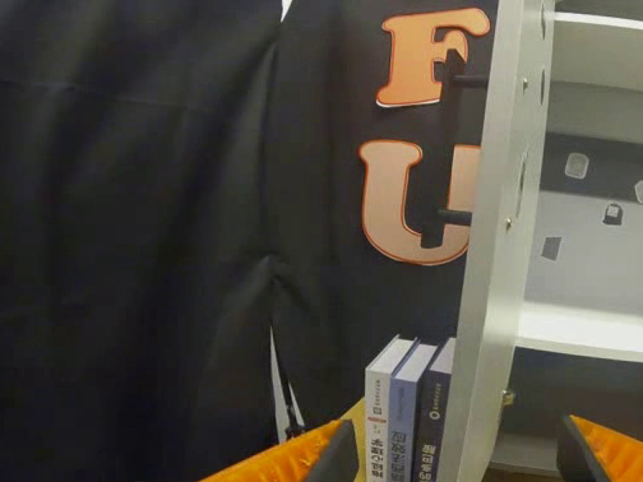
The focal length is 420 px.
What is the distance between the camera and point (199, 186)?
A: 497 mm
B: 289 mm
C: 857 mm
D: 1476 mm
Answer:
C
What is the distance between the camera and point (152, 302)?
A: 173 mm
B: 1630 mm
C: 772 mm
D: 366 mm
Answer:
C
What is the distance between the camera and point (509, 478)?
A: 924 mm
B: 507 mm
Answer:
B
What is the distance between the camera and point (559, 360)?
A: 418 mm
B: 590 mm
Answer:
B
